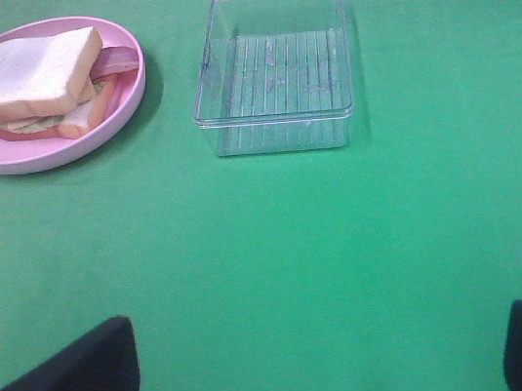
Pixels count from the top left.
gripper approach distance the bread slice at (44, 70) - 37 centimetres
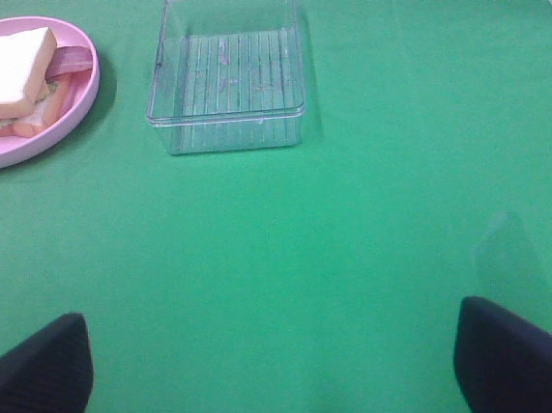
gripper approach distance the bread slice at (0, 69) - 37 centimetres
